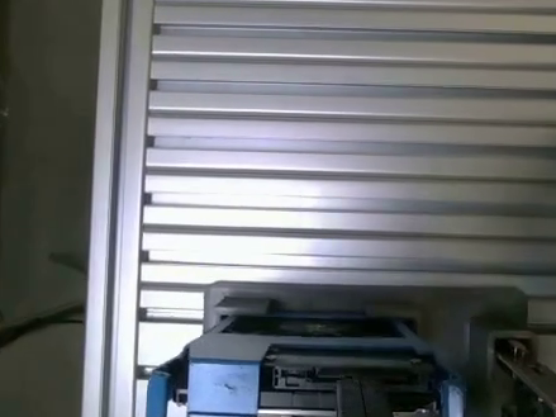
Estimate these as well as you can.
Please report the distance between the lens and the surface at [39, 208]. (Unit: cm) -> 126.4 cm from the camera.
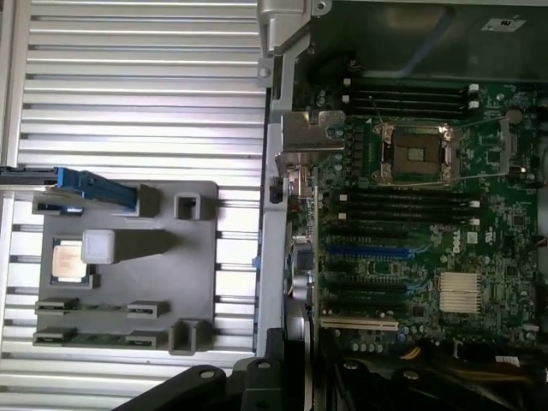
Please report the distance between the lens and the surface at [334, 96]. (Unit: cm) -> 40.4 cm from the camera.
